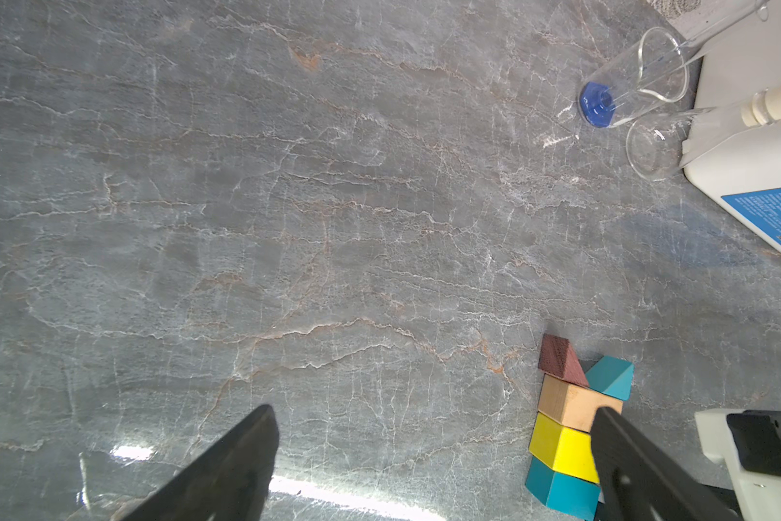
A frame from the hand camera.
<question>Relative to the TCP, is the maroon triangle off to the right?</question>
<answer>Yep</answer>
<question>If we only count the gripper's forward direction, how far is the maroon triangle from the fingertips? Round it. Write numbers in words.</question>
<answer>Twelve centimetres</answer>
